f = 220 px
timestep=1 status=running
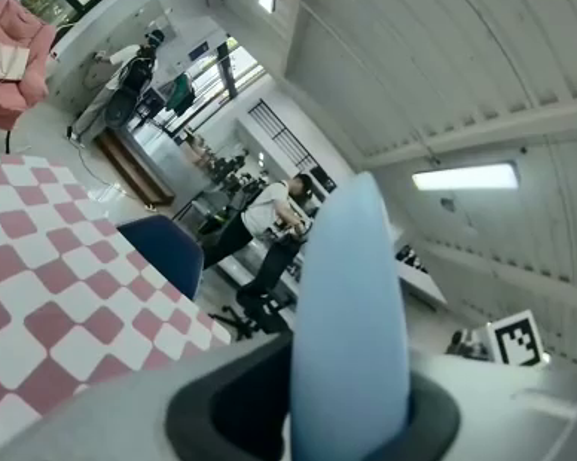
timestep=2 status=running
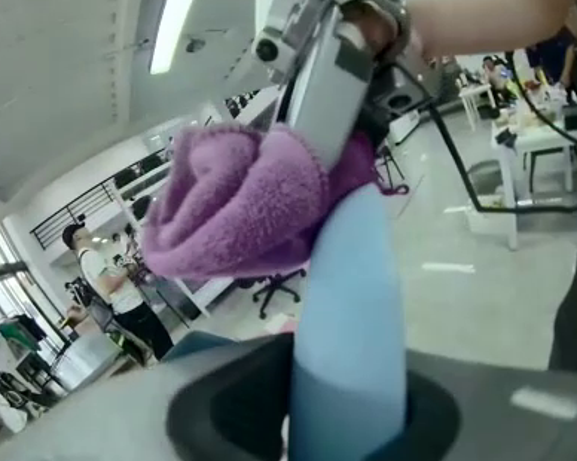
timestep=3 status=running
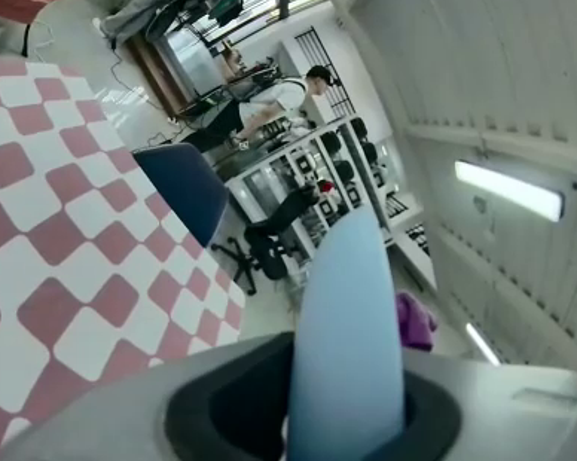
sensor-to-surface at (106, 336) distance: 0.9 feet.
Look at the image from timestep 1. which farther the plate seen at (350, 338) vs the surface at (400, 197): The surface at (400, 197).
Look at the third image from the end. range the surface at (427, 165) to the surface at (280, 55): 8.6 feet.
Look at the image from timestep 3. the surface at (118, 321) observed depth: 1.0 feet.
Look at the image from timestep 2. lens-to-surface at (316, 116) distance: 0.3 feet.
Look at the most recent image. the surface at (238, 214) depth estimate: 9.7 feet.
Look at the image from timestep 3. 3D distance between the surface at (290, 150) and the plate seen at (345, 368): 9.0 feet.
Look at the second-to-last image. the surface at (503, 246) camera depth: 3.5 feet.
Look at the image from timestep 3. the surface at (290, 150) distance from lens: 8.6 feet.
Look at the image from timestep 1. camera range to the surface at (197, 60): 11.6 feet.
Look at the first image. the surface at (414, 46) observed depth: 4.5 feet.
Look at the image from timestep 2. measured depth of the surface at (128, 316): 5.6 feet.
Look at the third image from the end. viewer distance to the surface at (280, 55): 9.4 feet.
